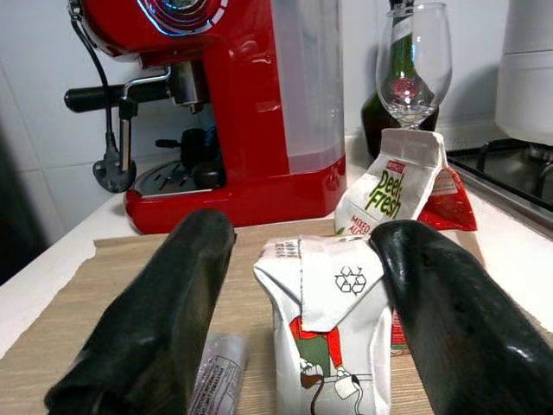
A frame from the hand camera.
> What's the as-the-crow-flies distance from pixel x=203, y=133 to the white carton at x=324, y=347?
about 47.0 centimetres
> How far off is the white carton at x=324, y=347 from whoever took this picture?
about 8.9 centimetres
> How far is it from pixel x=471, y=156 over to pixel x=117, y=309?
about 51.5 centimetres
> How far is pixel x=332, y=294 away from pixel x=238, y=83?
about 27.6 centimetres
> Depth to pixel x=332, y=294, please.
about 8.9 centimetres
